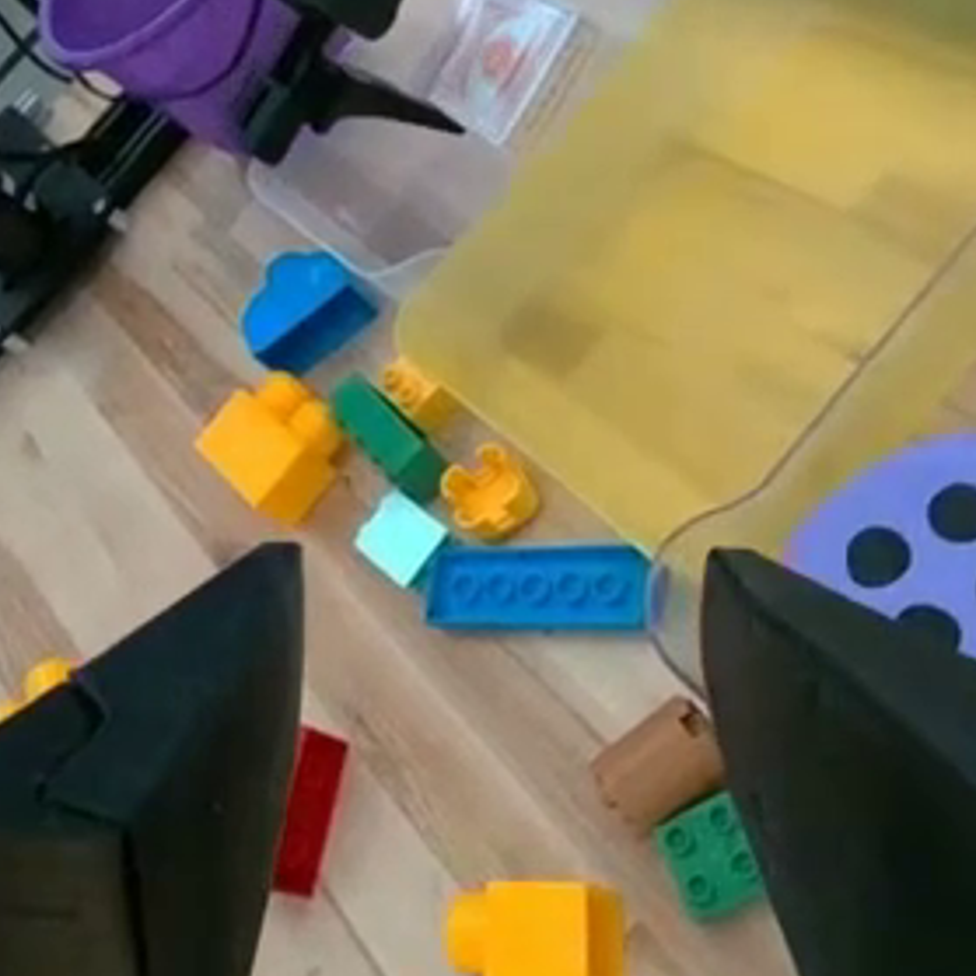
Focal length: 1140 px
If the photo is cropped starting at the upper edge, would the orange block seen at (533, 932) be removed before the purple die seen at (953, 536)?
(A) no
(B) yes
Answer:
(A) no
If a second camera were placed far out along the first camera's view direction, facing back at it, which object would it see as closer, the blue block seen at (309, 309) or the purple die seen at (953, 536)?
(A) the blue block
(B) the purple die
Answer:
(A) the blue block
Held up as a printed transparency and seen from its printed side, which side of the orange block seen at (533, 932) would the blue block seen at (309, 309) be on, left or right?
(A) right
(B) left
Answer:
(B) left
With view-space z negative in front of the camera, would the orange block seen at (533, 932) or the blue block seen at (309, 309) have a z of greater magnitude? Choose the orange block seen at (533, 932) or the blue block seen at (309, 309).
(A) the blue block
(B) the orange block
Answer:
(A) the blue block
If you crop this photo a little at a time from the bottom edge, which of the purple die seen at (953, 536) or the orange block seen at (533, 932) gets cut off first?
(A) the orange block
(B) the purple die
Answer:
(A) the orange block
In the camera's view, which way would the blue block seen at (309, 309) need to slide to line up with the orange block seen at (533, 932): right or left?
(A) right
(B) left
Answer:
(A) right
